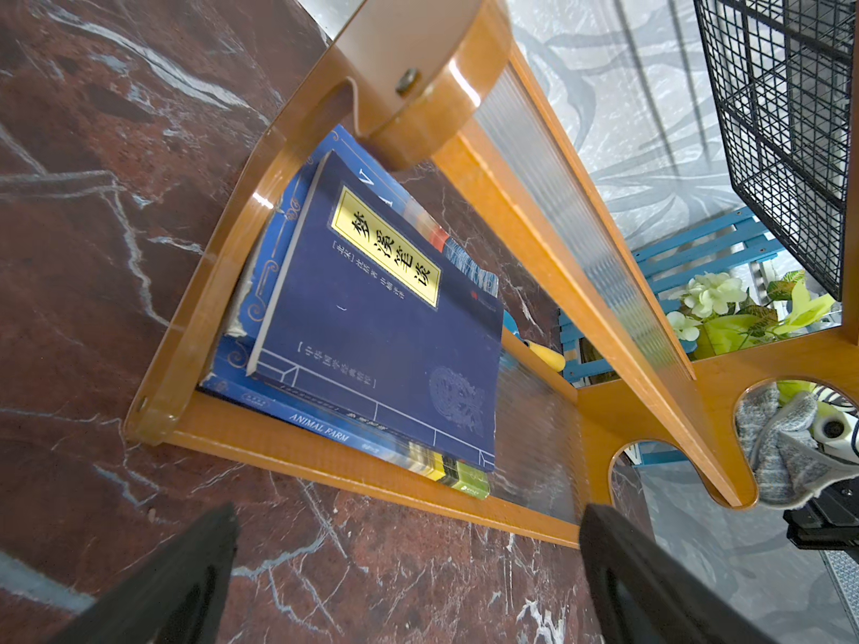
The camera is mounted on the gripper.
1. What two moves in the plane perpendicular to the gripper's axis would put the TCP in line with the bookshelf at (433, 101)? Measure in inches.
0.2in right, 3.6in up.
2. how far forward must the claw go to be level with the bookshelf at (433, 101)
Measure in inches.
0.8in.
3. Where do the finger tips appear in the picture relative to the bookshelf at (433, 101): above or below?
Below.
